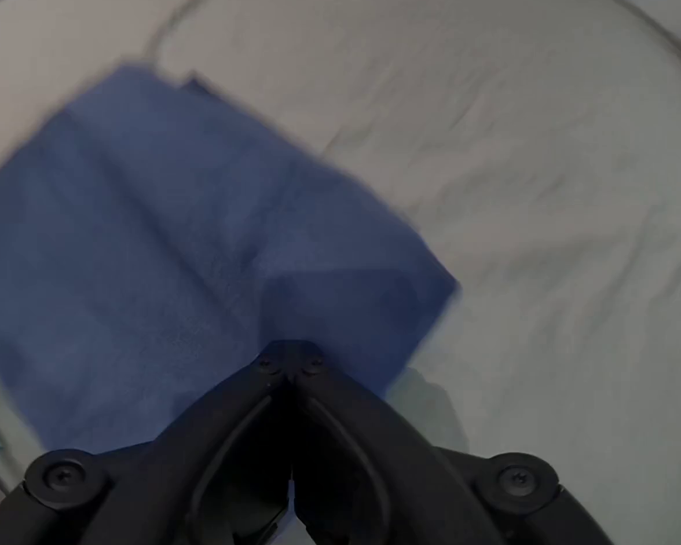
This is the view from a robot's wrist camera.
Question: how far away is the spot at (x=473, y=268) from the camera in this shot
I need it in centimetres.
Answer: 17.3 cm

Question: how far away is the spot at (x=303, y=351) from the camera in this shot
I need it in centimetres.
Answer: 10.4 cm

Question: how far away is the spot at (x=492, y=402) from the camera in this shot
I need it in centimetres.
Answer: 15.1 cm

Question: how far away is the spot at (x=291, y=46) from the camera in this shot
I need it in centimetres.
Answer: 22.8 cm

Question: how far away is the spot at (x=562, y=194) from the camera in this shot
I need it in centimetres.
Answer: 19.9 cm

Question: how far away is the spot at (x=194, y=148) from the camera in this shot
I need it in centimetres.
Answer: 17.1 cm

